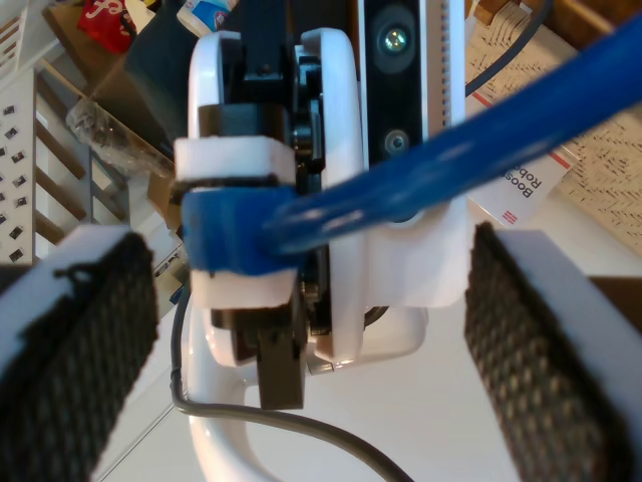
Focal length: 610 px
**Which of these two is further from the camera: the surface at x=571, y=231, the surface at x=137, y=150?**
surface at x=137, y=150

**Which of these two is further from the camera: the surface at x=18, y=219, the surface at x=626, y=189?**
surface at x=18, y=219

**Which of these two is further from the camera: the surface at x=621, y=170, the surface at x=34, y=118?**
surface at x=34, y=118

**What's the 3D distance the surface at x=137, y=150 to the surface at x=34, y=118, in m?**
0.63

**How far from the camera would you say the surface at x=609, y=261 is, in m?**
1.51

